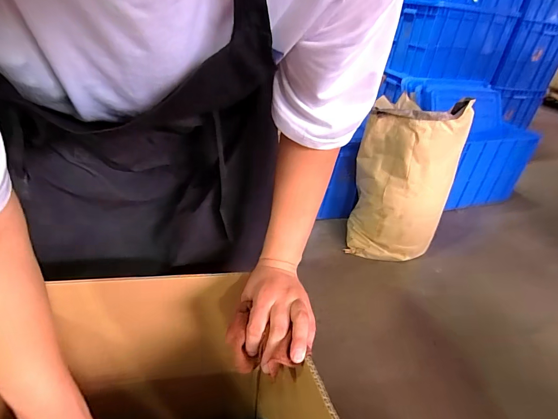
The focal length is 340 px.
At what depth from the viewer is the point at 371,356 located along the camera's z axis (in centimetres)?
111.7

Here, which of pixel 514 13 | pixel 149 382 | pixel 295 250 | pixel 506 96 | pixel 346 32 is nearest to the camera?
pixel 346 32

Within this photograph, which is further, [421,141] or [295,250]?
[421,141]

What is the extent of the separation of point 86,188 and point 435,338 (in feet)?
3.52

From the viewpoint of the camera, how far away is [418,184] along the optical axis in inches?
47.13

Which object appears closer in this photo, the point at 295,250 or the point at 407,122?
the point at 295,250

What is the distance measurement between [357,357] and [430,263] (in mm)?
496

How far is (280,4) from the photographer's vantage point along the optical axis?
233 mm

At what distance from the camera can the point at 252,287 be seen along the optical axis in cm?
44.0

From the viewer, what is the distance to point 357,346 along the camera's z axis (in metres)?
1.15

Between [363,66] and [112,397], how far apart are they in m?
0.57

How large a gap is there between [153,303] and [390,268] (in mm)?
1025

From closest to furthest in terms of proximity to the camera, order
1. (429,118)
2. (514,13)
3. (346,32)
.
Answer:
(346,32) → (429,118) → (514,13)

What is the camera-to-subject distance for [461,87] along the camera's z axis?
6.375ft

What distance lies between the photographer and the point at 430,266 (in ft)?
4.41

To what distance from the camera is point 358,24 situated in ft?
0.83

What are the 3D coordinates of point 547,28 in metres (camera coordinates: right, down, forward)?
(1.515, -1.024, 1.906)

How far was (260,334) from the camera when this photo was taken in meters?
0.38

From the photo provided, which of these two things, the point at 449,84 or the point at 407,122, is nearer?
the point at 407,122

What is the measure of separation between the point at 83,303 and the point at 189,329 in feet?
0.50

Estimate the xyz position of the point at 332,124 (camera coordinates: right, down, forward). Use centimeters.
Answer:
(5.6, -8.8, 35.0)

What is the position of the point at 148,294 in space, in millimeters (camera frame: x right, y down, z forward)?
(-187, 121, 481)

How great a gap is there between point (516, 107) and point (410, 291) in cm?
173.6
